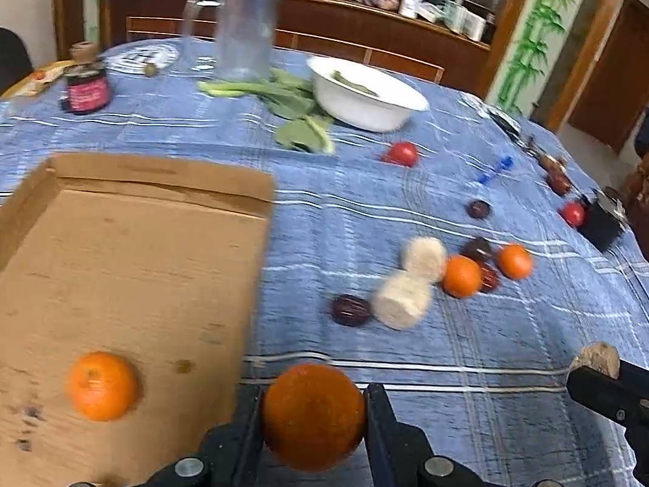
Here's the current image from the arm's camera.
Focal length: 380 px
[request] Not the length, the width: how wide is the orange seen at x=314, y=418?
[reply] My estimate is 0.032 m.
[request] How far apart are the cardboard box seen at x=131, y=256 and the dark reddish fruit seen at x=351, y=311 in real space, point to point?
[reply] roughly 0.156 m
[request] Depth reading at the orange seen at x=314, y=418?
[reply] It's about 0.101 m away.
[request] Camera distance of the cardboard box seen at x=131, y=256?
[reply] Looks like 0.240 m.
